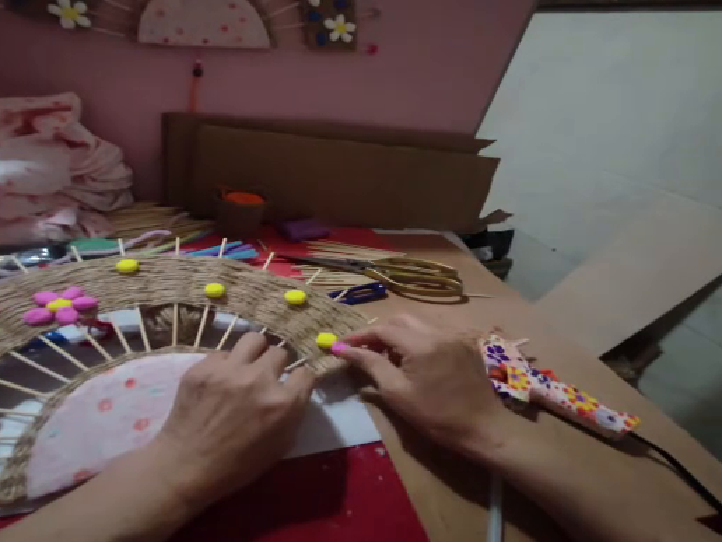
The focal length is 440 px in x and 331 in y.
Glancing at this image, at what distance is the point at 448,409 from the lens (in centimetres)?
29.2

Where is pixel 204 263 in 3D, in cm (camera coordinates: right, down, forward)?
(-14.0, -0.9, 37.6)

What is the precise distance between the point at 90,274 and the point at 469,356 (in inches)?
11.91

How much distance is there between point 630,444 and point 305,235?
16.96 inches

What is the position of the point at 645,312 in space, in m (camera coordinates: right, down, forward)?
(0.802, 0.147, 1.401)

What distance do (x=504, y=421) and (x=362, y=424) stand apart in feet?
0.35

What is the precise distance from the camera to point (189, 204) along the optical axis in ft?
1.96

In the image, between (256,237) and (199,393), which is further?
(256,237)

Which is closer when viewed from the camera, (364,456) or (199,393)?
(199,393)

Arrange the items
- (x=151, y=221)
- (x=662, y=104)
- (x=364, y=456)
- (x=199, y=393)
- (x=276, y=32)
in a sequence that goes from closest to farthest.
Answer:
(x=199, y=393)
(x=364, y=456)
(x=276, y=32)
(x=151, y=221)
(x=662, y=104)

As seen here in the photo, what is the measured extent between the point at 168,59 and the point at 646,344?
5.127ft

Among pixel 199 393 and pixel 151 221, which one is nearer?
pixel 199 393

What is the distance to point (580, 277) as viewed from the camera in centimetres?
155.6

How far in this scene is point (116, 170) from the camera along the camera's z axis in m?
0.49

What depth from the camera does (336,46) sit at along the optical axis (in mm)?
512

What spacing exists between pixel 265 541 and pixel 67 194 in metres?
0.48

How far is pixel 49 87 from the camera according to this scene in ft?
1.42

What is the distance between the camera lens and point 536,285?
1.66m

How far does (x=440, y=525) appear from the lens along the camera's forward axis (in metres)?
0.30

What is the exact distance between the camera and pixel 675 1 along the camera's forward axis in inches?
47.07

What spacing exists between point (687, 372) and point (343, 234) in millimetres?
1266

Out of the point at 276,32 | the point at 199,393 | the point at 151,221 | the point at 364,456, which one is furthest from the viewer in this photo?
the point at 151,221

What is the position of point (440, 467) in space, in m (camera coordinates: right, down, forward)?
(0.051, 0.177, 0.331)
